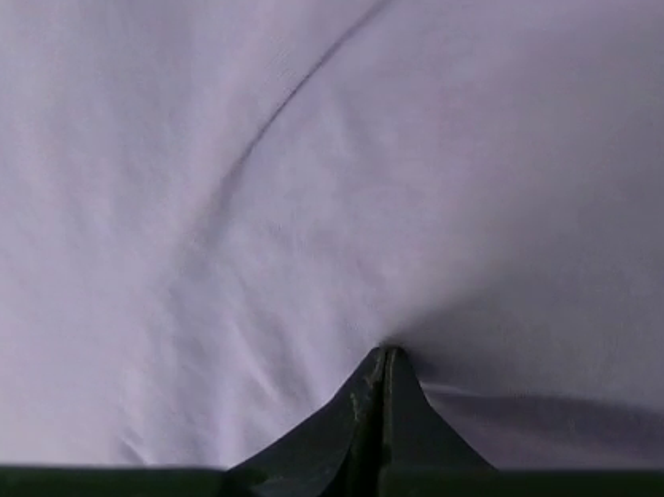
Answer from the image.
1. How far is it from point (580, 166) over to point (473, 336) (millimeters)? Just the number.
47
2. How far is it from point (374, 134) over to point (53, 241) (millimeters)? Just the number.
116
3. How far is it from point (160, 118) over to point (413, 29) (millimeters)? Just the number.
71
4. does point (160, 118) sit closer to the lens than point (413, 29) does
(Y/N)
N.
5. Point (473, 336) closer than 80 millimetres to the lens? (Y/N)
N.
